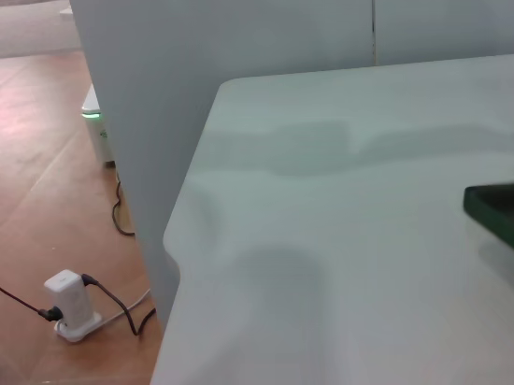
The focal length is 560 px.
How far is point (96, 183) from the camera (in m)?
2.03
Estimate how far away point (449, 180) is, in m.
0.50
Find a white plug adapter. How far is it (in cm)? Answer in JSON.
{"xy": [65, 287], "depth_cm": 132.8}
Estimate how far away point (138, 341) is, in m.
1.37
